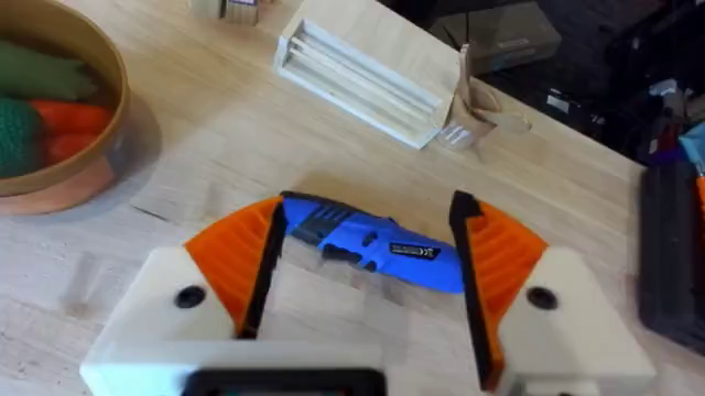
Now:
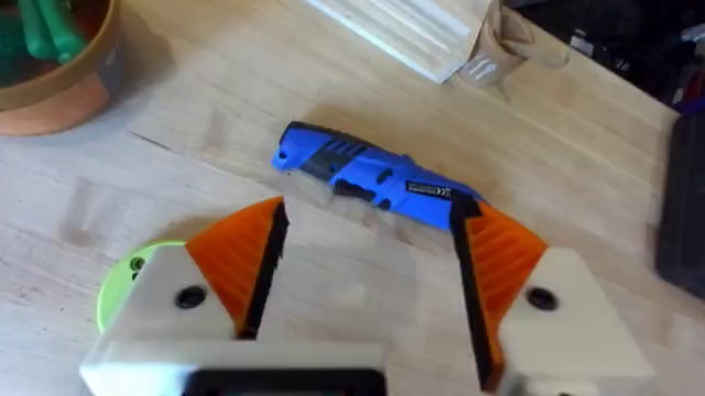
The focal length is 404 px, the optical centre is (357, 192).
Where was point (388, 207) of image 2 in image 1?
[374, 268]
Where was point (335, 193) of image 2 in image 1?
[324, 256]
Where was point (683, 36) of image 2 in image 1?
[651, 91]
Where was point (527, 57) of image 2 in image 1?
[496, 124]
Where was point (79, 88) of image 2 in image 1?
[89, 171]
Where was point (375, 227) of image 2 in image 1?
[363, 288]
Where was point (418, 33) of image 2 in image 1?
[396, 106]
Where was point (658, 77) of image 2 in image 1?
[632, 130]
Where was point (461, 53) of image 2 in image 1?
[436, 121]
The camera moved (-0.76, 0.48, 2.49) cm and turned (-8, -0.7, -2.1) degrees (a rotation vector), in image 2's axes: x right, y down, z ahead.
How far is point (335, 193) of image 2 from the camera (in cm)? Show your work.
Match in image 1: (324, 256)
Lens distortion: small
With the camera's turn undone = (324, 256) rotated by (8, 0.7, 2.1) degrees = (328, 198)
Disparity in x = 328 - 335 = -7 px, too small to triangulate
Estimated depth ≈ 35.5 cm
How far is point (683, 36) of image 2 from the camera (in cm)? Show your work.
Match in image 1: (651, 91)
Lens distortion: small
With the camera's turn undone = (651, 91) rotated by (8, 0.7, 2.1) degrees = (677, 39)
Disparity in x = 677 - 683 = -6 px, too small to triangulate
Estimated depth ≈ 156.6 cm
